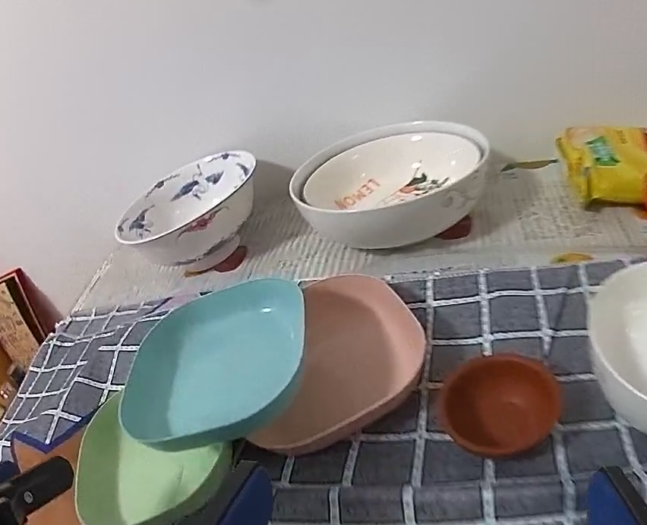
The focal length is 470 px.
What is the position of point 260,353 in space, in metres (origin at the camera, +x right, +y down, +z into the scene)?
(-0.046, 0.062, 0.326)

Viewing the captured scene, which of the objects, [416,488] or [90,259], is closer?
[416,488]

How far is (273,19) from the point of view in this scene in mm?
488

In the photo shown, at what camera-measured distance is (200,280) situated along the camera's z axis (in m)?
0.515

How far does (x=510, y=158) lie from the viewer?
1.705ft

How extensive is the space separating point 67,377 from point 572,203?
0.558 metres

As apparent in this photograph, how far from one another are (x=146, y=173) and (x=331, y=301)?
40.1cm

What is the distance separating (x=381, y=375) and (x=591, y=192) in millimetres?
266

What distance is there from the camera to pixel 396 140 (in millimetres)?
520

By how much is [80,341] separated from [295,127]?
0.358 metres

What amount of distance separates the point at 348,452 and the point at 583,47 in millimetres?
476

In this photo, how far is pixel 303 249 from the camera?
1.601ft

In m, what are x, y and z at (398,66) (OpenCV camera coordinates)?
(0.073, -0.224, 0.494)

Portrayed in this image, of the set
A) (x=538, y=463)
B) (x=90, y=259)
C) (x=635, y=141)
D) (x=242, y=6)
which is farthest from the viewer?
(x=90, y=259)

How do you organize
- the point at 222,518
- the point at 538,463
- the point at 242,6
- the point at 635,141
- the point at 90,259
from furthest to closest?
the point at 90,259, the point at 242,6, the point at 635,141, the point at 538,463, the point at 222,518

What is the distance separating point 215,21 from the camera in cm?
49.8

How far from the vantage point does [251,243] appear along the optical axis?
1.790 ft

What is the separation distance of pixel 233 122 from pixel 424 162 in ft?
0.800

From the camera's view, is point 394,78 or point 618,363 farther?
point 394,78

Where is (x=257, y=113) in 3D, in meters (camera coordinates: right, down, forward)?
(-0.087, -0.185, 0.558)

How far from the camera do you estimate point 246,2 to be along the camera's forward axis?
1.574ft

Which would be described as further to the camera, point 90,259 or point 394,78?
point 90,259

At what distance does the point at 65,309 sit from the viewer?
83.2cm
